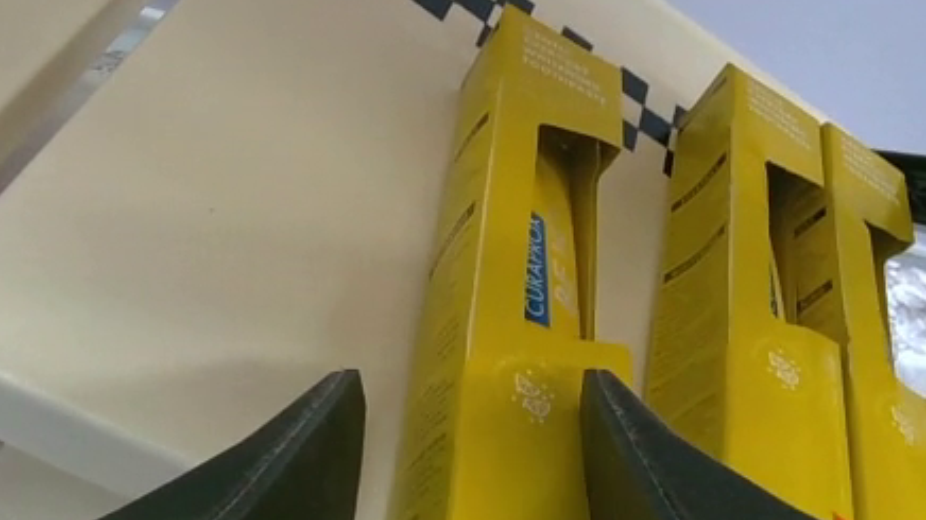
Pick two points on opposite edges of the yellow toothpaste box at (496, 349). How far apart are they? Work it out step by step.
Physical size ≈ 4.6 cm
Endpoints: (416, 336), (630, 371)
Apparent size = √((630 − 416)² + (371 − 336)²) = 217 px
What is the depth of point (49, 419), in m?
0.141
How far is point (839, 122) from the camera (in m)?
0.660
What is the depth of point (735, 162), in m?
0.234
